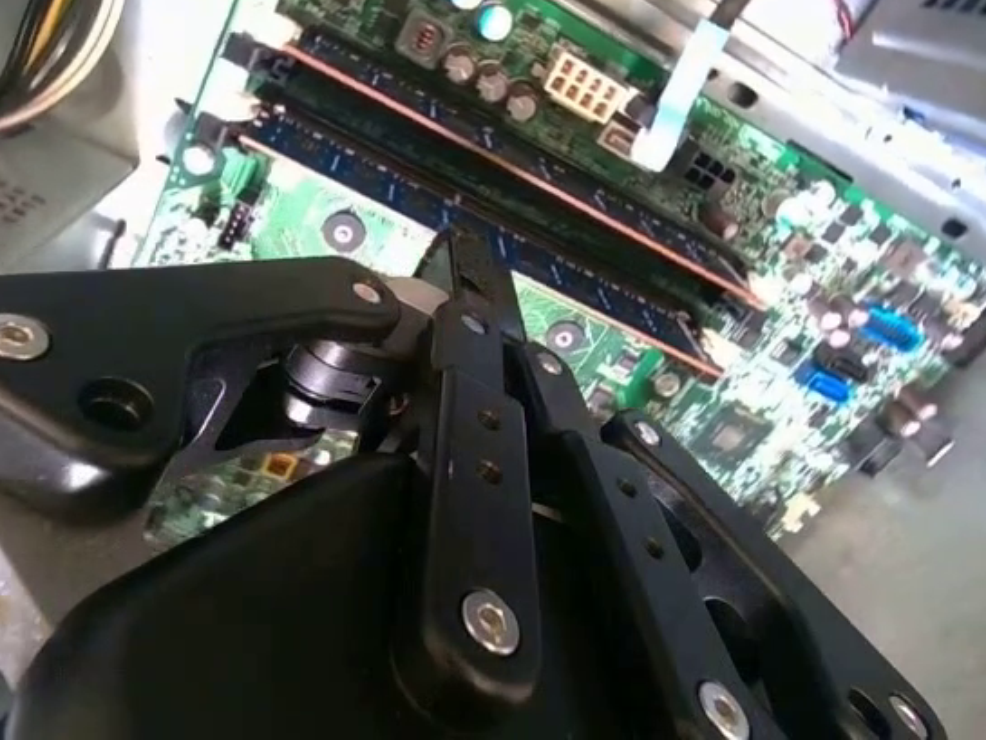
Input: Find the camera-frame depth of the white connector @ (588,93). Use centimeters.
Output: 18 cm
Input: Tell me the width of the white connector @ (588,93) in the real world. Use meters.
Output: 0.01 m
